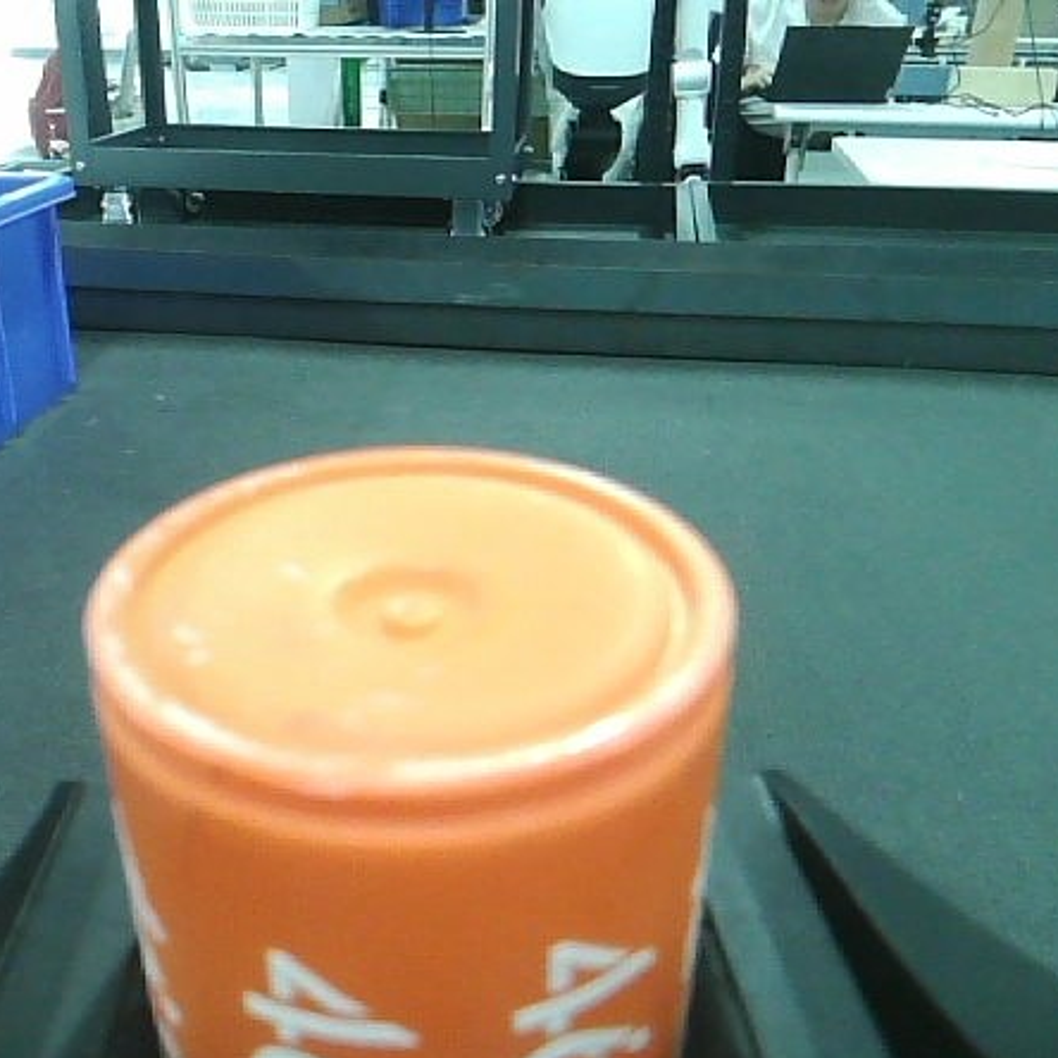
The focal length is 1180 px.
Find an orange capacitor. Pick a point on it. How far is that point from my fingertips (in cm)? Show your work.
Where the fingertips would meet: pixel (409, 825), depth ≈ 12.0 cm
Orange capacitor: pixel (411, 718), depth ≈ 7.2 cm
Ahead = object depth − fingertip depth = 7.2 − 12.0 = -4.8 cm
Right of the fingertips ≈ 0.0 cm
Down from the fingertips ≈ -1.9 cm
Total distance = √(ahead² + right² + down²) = √((-4.8)² + 0.0² + (-1.9)²) = 5.2 cm
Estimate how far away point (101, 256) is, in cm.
112.2
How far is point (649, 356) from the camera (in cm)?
104.8
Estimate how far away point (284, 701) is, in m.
0.07
